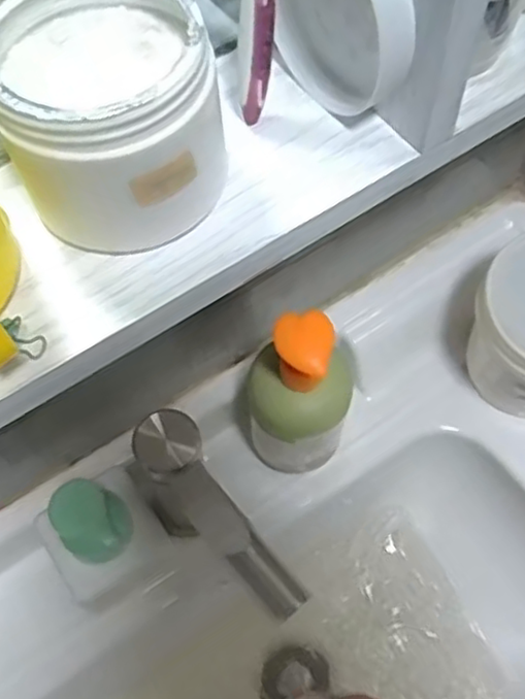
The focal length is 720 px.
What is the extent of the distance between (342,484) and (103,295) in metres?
0.456

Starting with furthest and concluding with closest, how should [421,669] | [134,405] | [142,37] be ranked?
[421,669], [134,405], [142,37]

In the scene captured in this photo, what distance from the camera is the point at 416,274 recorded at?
62.1 centimetres

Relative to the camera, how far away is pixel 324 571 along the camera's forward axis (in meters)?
0.670

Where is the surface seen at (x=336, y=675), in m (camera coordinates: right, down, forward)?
(0.066, 0.292, 0.643)

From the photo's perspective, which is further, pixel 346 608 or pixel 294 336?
pixel 346 608

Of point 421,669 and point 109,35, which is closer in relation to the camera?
point 109,35

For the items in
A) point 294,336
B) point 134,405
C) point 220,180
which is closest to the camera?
point 220,180

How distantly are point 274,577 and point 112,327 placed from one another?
0.821 ft

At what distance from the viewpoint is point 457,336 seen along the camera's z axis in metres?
0.635

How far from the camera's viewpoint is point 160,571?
52.7 centimetres

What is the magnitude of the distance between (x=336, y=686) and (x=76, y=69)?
0.569 metres

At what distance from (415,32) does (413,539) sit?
0.509 meters

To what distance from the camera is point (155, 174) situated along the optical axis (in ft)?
0.796

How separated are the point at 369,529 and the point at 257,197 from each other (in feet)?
1.532

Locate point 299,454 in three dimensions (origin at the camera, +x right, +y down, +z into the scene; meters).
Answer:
(0.029, 0.083, 0.568)

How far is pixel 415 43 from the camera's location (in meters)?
0.255

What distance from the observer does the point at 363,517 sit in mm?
676

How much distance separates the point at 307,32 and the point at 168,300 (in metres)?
0.136

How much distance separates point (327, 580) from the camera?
0.668m

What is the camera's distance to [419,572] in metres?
0.659

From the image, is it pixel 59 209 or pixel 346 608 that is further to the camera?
pixel 346 608

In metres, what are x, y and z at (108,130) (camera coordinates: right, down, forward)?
(-0.047, -0.067, 0.218)
